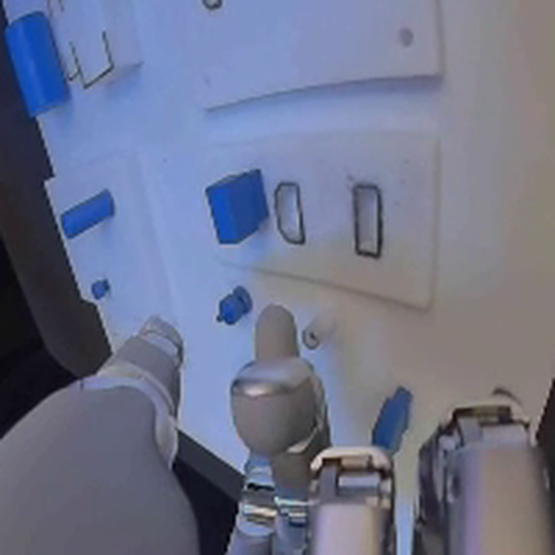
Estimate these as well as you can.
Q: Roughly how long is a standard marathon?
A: About 42.2 kilometres
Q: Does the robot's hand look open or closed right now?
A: Open
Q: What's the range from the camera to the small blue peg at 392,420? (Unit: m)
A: 0.165 m
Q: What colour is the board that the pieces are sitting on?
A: White
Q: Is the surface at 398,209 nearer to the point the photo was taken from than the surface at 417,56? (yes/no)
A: no
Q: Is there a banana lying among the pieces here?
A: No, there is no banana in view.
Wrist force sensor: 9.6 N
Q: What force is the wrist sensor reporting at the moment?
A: The wrist force sensor is reporting 9.6 N.
